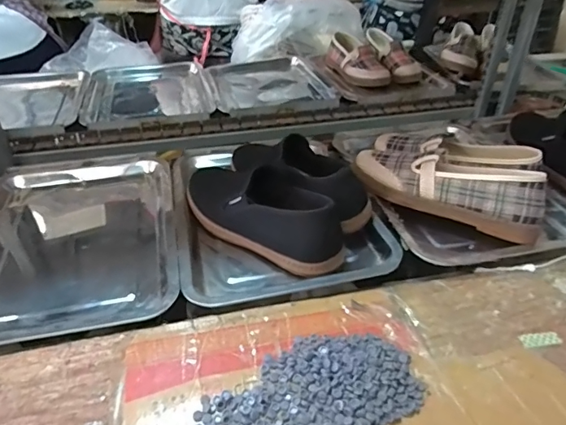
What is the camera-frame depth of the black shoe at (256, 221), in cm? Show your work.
Edge pixels: (191, 177), (346, 252)
Actual size across the line of sight ≈ 22.3 cm
Size in pixels = √((346 − 191)² + (252 − 177)²) = 172 px
Focal length ≈ 460 px
Distance = focal length × actual size / size in pixels = 460 × 22.3 / 172 = 59.6 cm
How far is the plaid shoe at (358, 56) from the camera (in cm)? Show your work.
Edge pixels: (327, 50), (391, 81)
Actual size across the line of sight ≈ 17.5 cm
Size in pixels = √((391 − 327)² + (81 − 50)²) = 71 px
Distance = focal length × actual size / size in pixels = 460 × 17.5 / 71 = 113.4 cm
